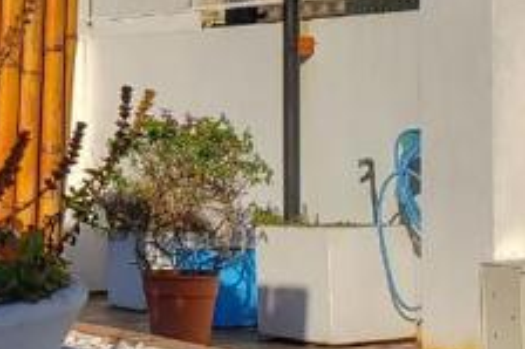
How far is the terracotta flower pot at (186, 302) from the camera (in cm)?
609.8
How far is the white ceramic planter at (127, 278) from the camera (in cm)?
814.8
